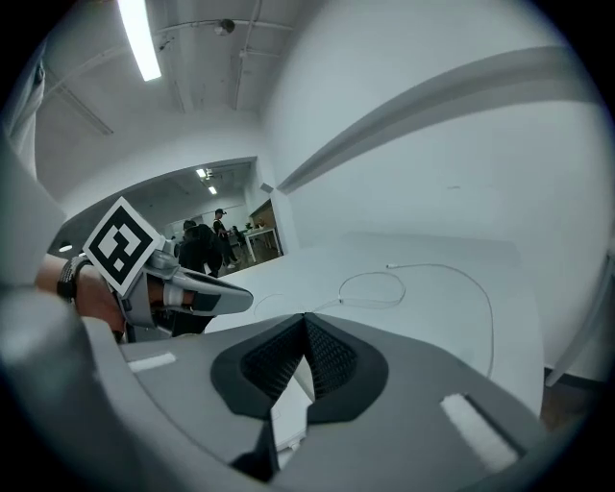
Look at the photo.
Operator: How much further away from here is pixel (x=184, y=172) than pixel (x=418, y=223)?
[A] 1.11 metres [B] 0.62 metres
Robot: [A] 1.11 metres
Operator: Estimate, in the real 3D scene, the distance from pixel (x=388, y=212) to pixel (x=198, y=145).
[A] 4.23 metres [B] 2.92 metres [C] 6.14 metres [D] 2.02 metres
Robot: [B] 2.92 metres
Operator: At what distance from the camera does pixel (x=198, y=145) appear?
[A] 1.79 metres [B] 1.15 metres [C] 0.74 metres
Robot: [A] 1.79 metres
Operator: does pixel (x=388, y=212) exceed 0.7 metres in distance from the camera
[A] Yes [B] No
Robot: [A] Yes
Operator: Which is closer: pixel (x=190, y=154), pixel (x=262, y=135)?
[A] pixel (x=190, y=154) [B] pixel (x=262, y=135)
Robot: [A] pixel (x=190, y=154)
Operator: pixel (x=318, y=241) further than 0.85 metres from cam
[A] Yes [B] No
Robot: [A] Yes
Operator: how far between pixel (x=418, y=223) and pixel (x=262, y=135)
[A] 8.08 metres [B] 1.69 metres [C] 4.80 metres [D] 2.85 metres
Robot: [D] 2.85 metres
